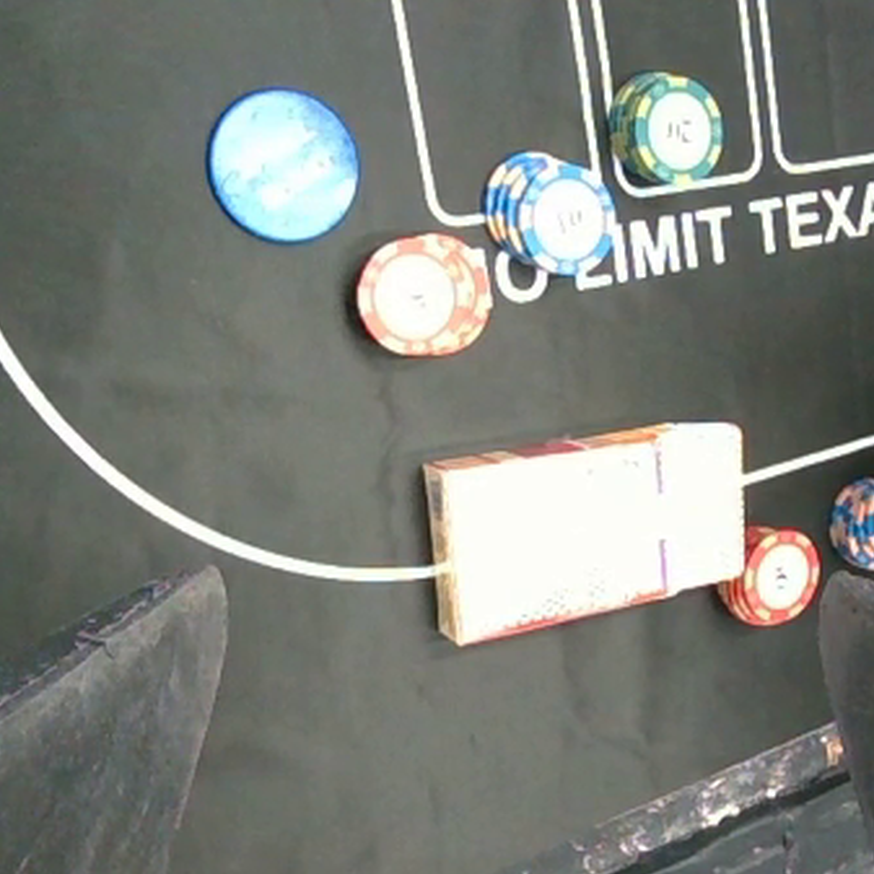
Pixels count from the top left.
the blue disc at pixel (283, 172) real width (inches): 1.9
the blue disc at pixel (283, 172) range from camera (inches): 13.1
